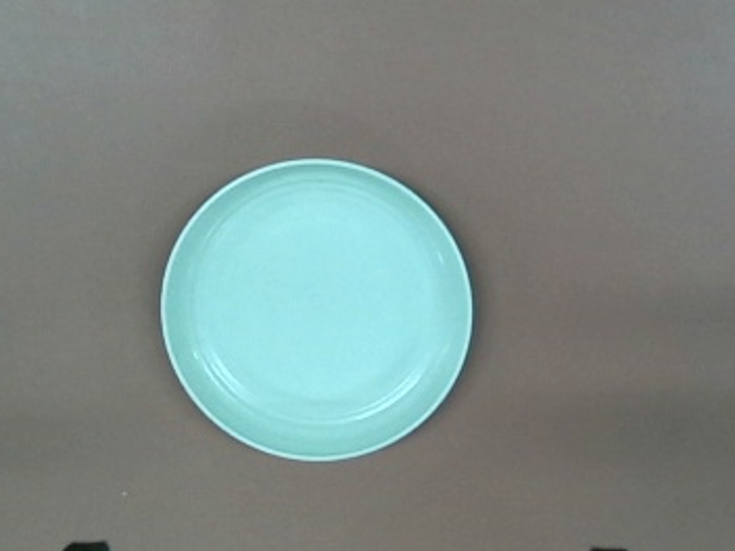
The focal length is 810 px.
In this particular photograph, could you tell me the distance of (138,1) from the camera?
51.2 centimetres

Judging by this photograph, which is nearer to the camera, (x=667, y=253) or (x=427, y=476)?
(x=667, y=253)

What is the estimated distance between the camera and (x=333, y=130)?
52.2cm

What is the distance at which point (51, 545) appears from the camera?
58.5cm

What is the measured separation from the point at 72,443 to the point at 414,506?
24.2cm

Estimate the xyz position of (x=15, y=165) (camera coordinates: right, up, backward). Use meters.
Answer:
(-0.227, 0.071, -0.534)

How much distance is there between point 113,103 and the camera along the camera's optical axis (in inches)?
20.63

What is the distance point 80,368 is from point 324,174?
21.5cm

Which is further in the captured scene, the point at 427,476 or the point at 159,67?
the point at 427,476

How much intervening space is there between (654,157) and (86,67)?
369mm

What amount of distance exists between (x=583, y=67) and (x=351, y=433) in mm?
284

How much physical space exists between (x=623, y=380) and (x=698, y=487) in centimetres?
9.8

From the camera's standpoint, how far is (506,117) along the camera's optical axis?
1.694ft

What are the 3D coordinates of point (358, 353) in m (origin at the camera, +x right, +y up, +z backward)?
(-0.006, -0.052, -0.543)

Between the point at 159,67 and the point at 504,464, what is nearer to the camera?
the point at 159,67

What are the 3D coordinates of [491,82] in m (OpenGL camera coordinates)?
(0.080, 0.123, -0.512)

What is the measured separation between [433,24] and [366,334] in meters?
0.205

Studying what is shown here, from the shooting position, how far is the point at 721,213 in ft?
1.713

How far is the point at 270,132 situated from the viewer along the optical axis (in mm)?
524

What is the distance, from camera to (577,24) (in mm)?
504

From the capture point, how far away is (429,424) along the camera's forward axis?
556mm
